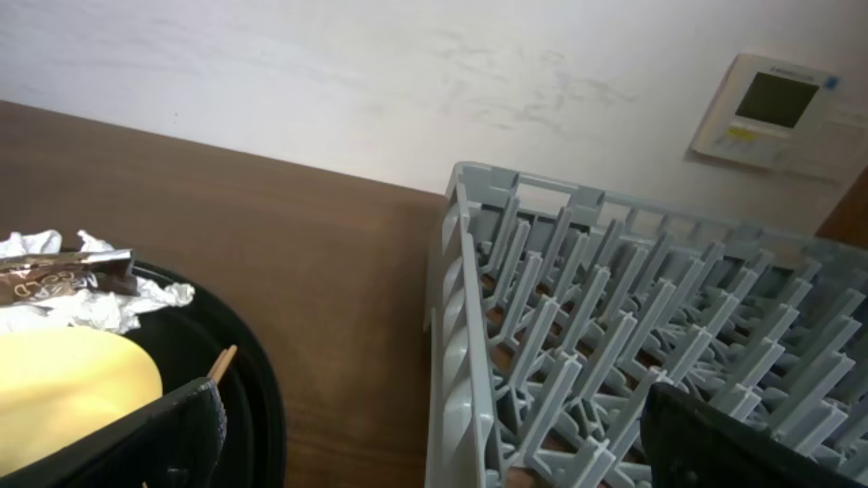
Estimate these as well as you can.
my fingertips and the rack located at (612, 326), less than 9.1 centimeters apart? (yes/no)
No
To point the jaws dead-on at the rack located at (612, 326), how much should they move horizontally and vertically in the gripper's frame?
Right by 11.8 centimeters, down by 9.8 centimeters
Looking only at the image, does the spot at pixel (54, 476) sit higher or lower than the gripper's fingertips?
Lower
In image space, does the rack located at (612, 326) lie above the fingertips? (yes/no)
Yes
